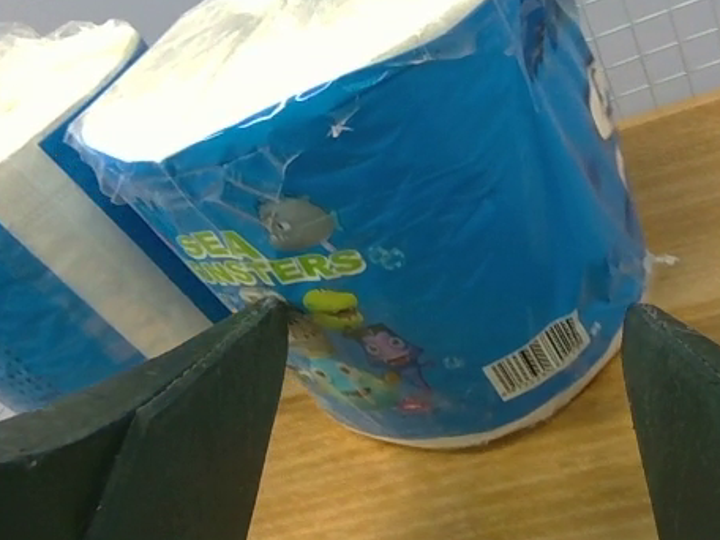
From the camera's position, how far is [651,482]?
0.12 m

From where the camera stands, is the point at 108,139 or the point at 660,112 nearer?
the point at 108,139

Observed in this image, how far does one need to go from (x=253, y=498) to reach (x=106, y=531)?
0.181ft

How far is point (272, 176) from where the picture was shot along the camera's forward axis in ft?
0.39

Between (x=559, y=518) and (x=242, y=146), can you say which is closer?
(x=242, y=146)

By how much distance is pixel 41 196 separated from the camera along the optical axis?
189 millimetres

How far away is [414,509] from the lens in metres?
0.17

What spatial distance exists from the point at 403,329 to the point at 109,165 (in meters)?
0.06

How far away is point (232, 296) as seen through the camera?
0.15 m

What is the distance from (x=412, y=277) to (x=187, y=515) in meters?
0.06

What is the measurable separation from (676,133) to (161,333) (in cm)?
17.5

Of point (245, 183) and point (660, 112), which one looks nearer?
point (245, 183)

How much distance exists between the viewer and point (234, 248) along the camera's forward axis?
135 millimetres

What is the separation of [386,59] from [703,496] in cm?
8.3

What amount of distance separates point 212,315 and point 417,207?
4.66 inches

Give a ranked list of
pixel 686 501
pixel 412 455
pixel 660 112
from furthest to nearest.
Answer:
pixel 660 112 → pixel 412 455 → pixel 686 501

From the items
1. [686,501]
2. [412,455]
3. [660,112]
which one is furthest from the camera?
[660,112]

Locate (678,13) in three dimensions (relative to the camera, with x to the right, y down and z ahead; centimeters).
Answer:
(10.3, -8.4, 20.6)

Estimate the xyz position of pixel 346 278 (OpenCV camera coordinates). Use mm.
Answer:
(-2, 2, 133)

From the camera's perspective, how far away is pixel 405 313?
0.14 meters

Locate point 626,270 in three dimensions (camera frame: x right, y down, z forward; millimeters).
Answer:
(62, 0, 153)

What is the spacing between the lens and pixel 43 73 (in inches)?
8.27

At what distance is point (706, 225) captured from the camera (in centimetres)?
18.1
